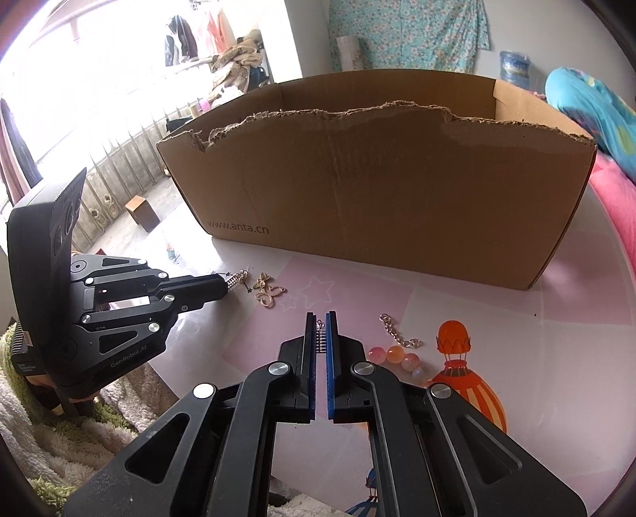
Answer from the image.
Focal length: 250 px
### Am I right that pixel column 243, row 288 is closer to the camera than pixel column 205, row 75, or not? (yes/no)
Yes

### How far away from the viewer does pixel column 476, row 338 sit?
4.7in

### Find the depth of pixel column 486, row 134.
2.9in

